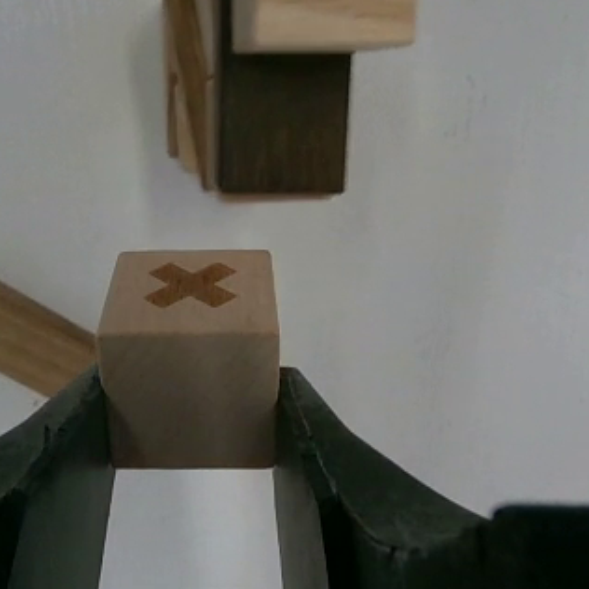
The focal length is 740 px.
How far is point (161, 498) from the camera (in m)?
0.34
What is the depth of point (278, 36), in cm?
13.2
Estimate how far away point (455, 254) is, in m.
0.32
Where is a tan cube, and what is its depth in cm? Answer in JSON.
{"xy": [189, 340], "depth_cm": 12.5}
